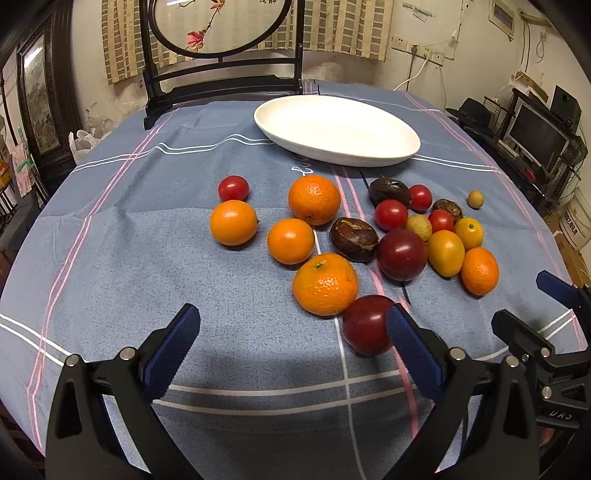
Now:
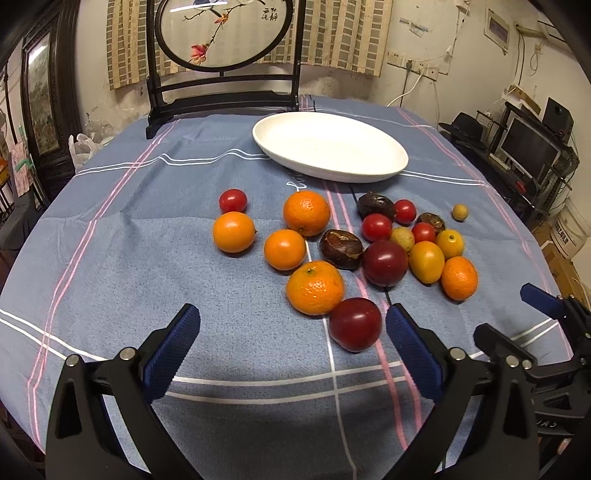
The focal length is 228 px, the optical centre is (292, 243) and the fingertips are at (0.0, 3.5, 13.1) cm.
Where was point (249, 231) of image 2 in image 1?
[250, 221]
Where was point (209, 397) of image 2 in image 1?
[209, 407]
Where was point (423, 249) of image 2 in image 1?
[442, 238]
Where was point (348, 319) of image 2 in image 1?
[363, 320]
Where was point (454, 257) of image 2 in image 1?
[474, 247]
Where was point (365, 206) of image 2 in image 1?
[378, 191]
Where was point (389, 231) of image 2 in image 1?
[405, 219]
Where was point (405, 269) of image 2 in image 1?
[423, 261]
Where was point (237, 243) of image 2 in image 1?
[237, 234]
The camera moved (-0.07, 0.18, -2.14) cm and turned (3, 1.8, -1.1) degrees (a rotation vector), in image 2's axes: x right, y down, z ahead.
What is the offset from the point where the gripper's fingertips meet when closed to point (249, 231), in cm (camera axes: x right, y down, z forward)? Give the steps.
In image 1: (250, 221)
Lens distortion: small
Corrected for the turn = (250, 221) rotated by (-3, -1.8, 1.1) degrees = (243, 232)
Parallax in x = 243 − 249 = -6 px, too small to triangulate
Estimated depth ≈ 19.5 cm
Right of the camera = (x − centre x) × depth ÷ focal length = (249 − 292) × 19.5 ÷ 228 = -3.7 cm
Down from the camera = (y − centre y) × depth ÷ focal length = (231 − 243) × 19.5 ÷ 228 = -1.0 cm
Offset = (right, down, depth) − fingertips = (-3.7, -1.0, 19.5) − (0.0, 3.5, 13.1) = (-3.7, -4.5, 6.4) cm
Would the fingertips close on that exact spot? no
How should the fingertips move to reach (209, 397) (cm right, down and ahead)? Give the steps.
In image 1: (209, 407)
Lens distortion: too large to triangulate
Estimated depth ≈ 12.1 cm
Right of the camera ≈ -5.6 cm
Down from the camera ≈ 10.5 cm
Offset = (right, down, depth) − fingertips = (-5.6, 10.5, 12.1) − (0.0, 3.5, 13.1) = (-5.6, 7.0, -1.0) cm
Would the fingertips close on that exact spot? no
